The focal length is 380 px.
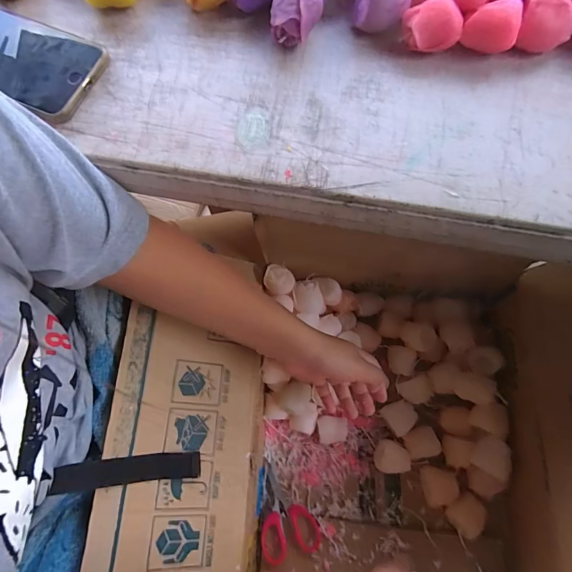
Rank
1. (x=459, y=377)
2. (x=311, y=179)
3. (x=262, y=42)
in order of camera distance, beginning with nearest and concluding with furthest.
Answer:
(x=311, y=179) → (x=262, y=42) → (x=459, y=377)

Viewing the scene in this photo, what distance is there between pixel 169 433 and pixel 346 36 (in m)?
0.419

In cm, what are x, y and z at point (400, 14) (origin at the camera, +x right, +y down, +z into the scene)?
(9.2, -22.0, 30.9)

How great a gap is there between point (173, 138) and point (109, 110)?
0.060 m

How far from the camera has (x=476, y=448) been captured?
47.5cm

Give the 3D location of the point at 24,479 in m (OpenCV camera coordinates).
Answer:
(-0.176, 0.129, 0.249)

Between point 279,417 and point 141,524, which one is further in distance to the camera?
point 279,417

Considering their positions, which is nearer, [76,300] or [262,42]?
[262,42]

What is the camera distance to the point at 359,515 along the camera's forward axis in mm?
495

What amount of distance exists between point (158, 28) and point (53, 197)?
0.636ft

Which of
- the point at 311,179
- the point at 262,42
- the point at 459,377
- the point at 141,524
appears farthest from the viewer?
the point at 459,377

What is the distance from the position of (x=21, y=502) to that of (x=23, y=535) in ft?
0.077

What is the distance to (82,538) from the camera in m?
0.367

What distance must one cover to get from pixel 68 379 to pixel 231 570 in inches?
10.02

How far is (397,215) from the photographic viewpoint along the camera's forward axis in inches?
11.60

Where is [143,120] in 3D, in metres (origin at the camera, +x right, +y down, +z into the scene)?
(-0.116, -0.135, 0.300)

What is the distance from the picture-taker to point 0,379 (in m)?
0.242

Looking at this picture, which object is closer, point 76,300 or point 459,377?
point 76,300

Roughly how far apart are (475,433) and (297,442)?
22.3 centimetres

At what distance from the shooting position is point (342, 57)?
1.058 ft

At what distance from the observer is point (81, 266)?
1.000ft

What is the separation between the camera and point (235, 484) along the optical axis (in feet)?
1.368

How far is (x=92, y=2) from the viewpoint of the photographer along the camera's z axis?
32.3 cm
